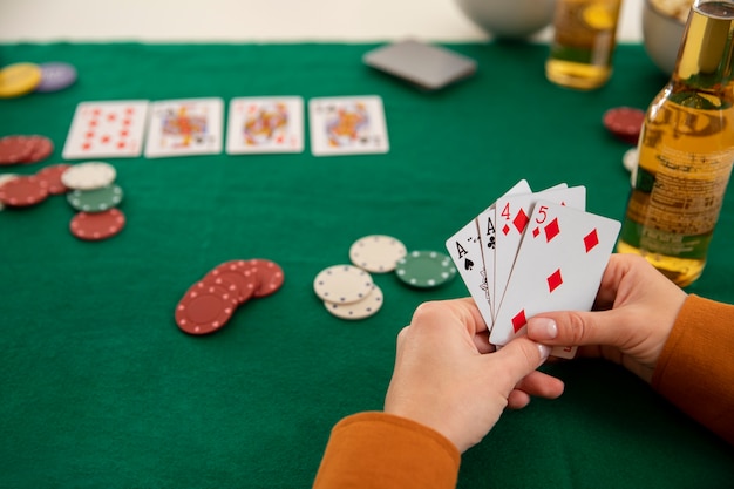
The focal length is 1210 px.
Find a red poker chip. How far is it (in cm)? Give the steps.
Pixel: (204, 308)
Opposite edges: (176, 323), (233, 294)
Span in pixels = √((233 - 176)² + (323 - 294)²) = 64 px
Actual span ≈ 4.0 cm
Depth = focal length × actual span / span in pixels = 1210 × 4.0 / 64 = 75.6 cm
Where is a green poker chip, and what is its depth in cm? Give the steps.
Pixel: (426, 269)
Opposite edges: (395, 269), (455, 269)
Span in pixels = 455 - 395 = 60 px
Actual span ≈ 3.9 cm
Depth = focal length × actual span / span in pixels = 1210 × 3.9 / 60 = 78.7 cm
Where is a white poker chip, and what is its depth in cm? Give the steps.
Pixel: (342, 284)
Opposite edges: (313, 285), (373, 283)
Span in pixels = √((373 - 313)² + (285 - 283)²) = 60 px
Actual span ≈ 3.8 cm
Depth = focal length × actual span / span in pixels = 1210 × 3.8 / 60 = 76.6 cm
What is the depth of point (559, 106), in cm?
96.5
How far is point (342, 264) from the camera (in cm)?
79.3
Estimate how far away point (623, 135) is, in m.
0.913
